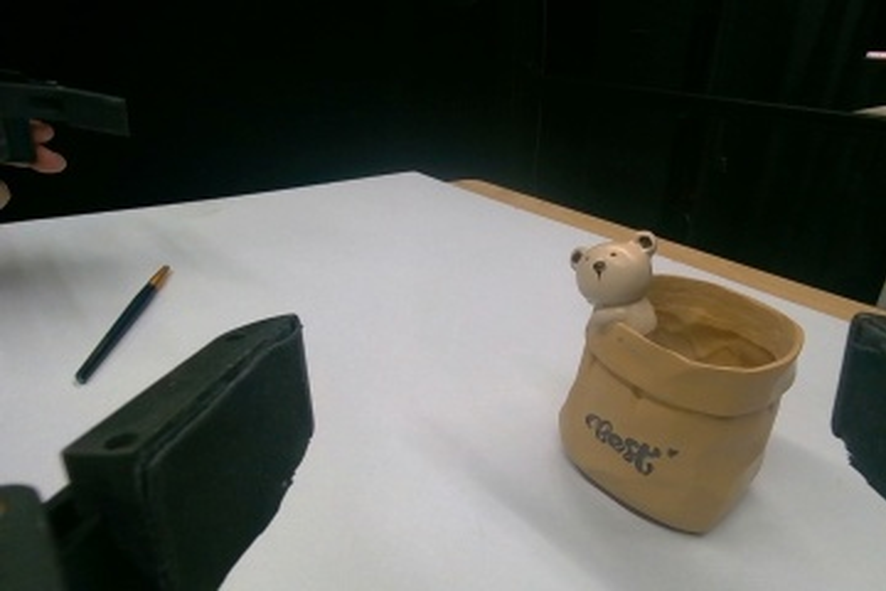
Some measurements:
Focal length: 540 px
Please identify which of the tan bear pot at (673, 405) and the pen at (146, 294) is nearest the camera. The tan bear pot
